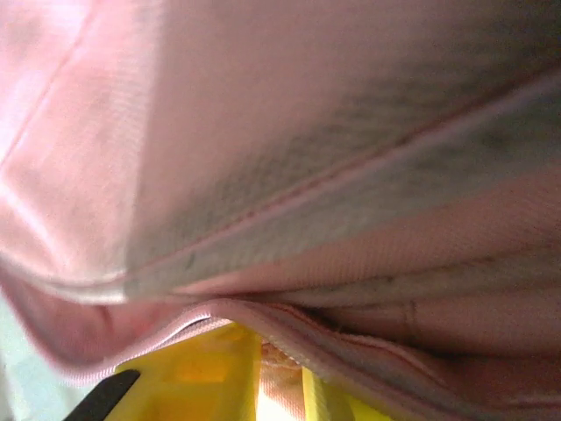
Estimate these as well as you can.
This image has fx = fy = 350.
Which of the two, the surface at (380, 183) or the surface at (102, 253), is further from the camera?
The surface at (102, 253)
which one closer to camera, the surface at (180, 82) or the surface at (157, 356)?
The surface at (157, 356)
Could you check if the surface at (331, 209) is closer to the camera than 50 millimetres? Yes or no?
No
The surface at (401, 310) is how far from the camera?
Approx. 86 millimetres
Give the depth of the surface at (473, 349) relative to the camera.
Approx. 78 millimetres
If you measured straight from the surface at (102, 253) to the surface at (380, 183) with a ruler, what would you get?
Approx. 141 millimetres
